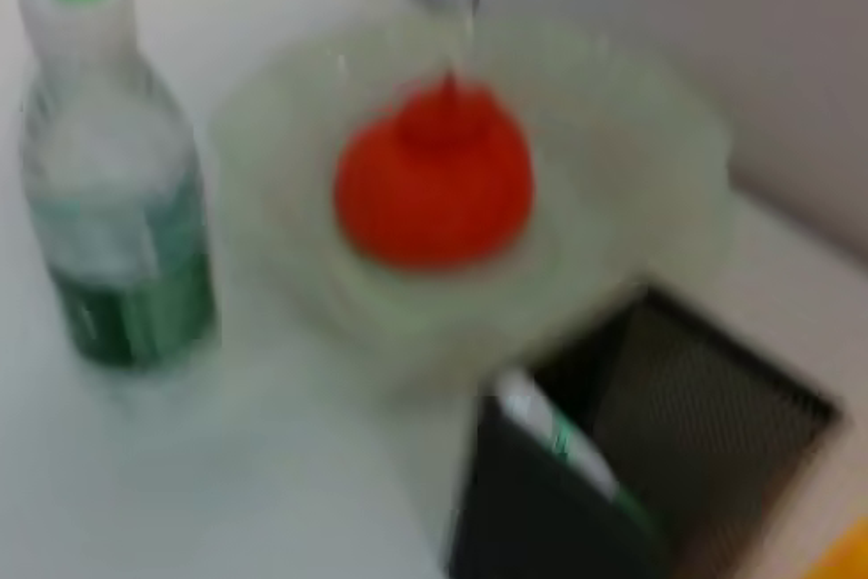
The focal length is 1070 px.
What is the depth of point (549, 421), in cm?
29.4
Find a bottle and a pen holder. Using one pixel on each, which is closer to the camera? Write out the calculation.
Bottle: pixel (114, 231), depth ≈ 35.1 cm
Pen holder: pixel (627, 514), depth ≈ 27.8 cm
Comparison: 27.8 < 35.1
Closer: pen holder
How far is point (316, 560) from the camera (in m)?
0.402
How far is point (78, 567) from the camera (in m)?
0.403
